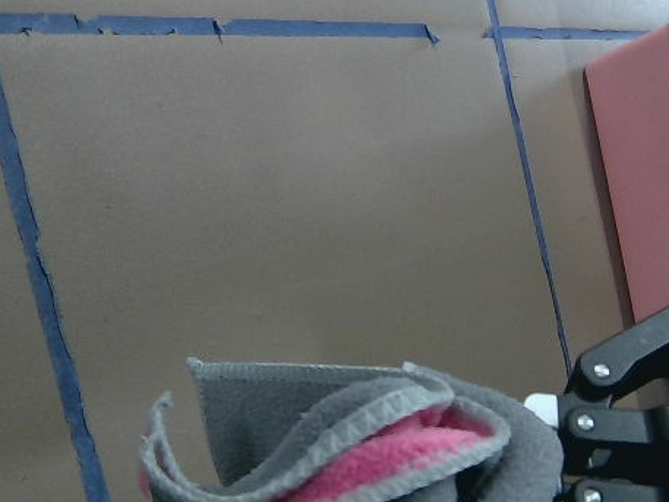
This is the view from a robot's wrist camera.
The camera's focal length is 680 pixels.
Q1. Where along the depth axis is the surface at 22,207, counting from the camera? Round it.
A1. I'd estimate 0.32 m.

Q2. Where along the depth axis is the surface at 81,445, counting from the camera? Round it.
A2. I'd estimate 0.32 m.

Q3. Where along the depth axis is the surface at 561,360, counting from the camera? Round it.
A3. I'd estimate 0.57 m.

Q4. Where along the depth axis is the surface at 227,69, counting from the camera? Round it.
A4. I'd estimate 0.39 m.

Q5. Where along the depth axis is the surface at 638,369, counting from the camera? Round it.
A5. I'd estimate 0.19 m.

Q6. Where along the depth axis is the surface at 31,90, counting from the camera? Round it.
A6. I'd estimate 0.33 m.

